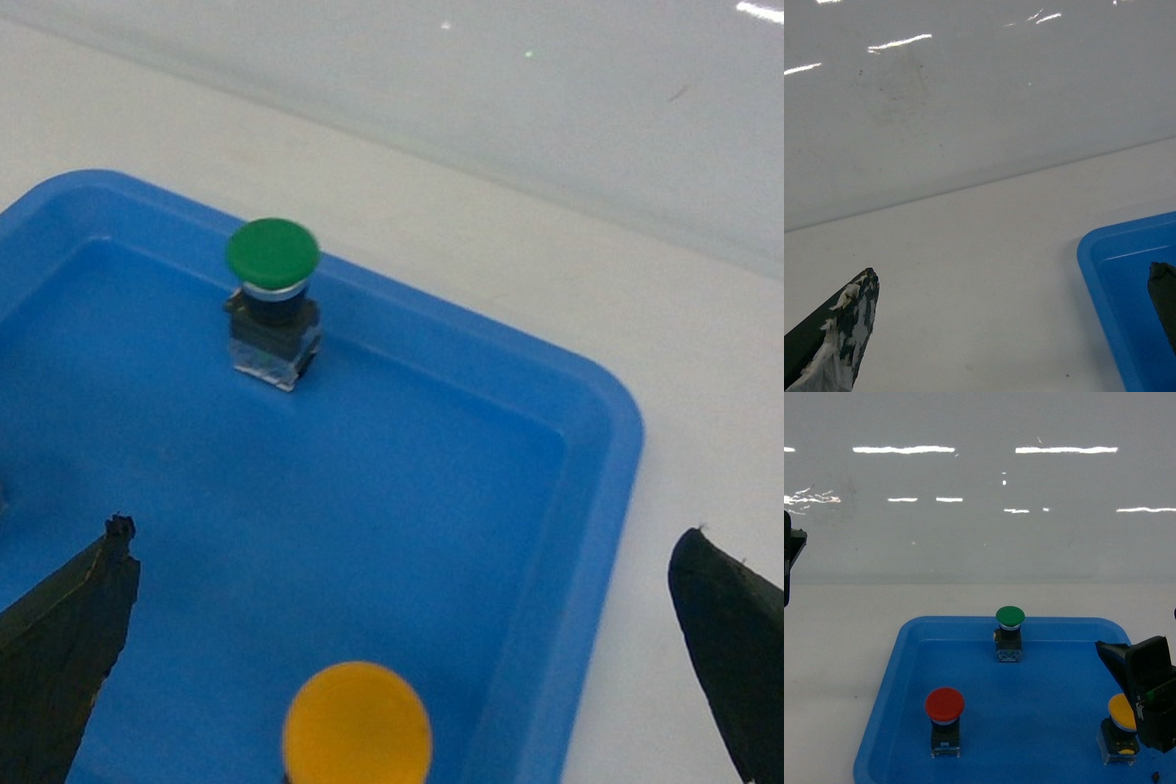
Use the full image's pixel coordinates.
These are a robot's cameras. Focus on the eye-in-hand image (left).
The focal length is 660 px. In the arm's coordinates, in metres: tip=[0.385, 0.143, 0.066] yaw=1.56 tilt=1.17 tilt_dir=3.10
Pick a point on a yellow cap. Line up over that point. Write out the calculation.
Yellow cap: pixel (358, 726)
Where the gripper would land: (359, 693)
Offset right in the image: about 0.000 m
Offset up in the image: about -0.007 m
Image right, in the arm's axes = (cos(yaw), sin(yaw)) = (cos(1.56), sin(1.56)) = (0.011, 1.000)
Image up, in the arm's axes = (-sin(yaw), cos(yaw)) = (-1.000, 0.011)
Move = offset right * image right + offset up * image up = 0.000 * (0.011, 1.000) + (-0.007) * (-1.000, 0.011) = (0.007, 0.000) m
New position = tip + move = (0.385, 0.143) + (0.007, 0.000) = (0.392, 0.143) m
Length of the move = sqrt(0.007^2 + 0.000^2) = 0.007 m
Lined up before the move (within 0.02 m)? 0.007 < 0.02, so yes
